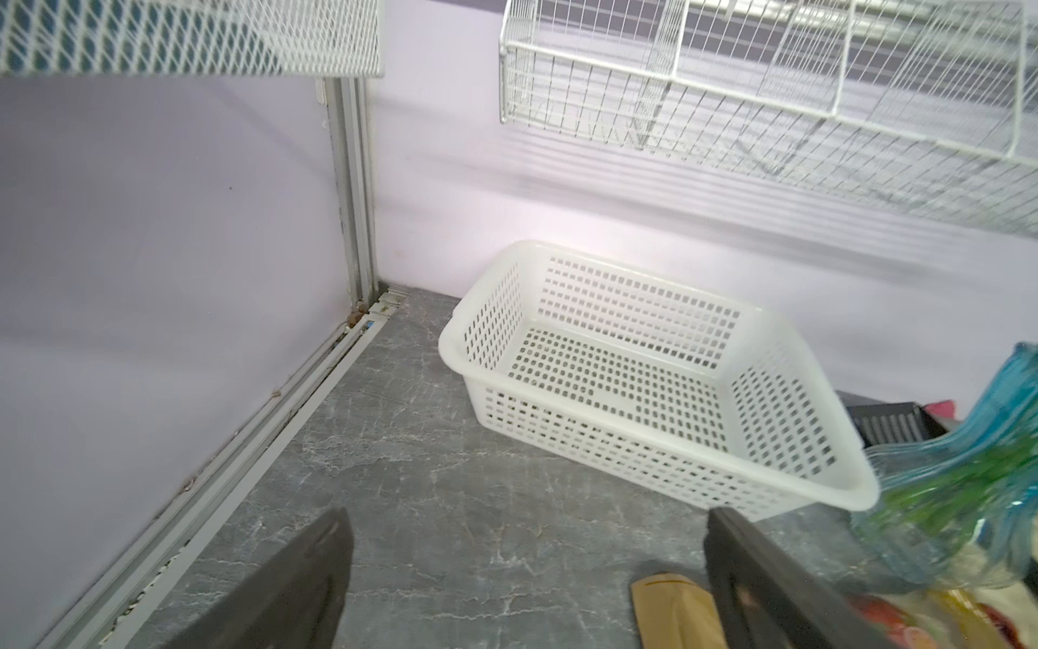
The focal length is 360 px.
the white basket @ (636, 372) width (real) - 13.8 inches
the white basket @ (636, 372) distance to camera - 19.3 inches
